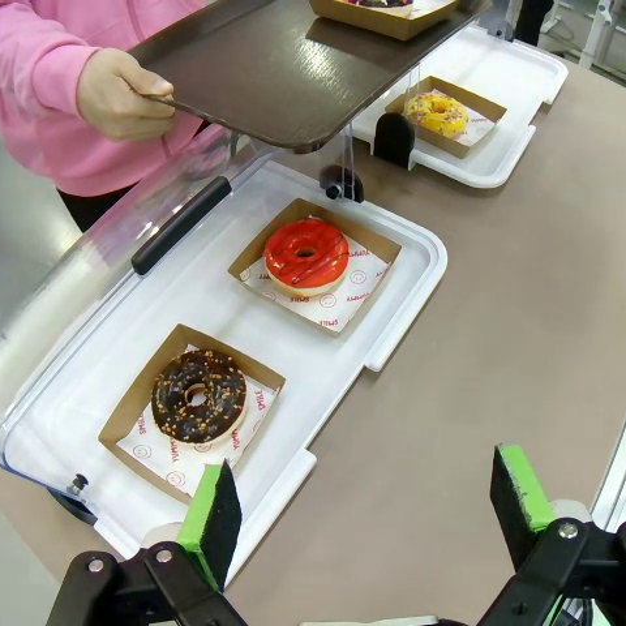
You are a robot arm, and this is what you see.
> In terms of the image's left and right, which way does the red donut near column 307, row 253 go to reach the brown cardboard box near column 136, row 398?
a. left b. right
a. left
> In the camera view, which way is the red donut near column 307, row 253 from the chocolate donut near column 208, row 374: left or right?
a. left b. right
b. right
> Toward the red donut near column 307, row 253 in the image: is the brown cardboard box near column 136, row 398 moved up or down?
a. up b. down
a. up
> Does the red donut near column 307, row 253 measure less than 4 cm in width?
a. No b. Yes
a. No
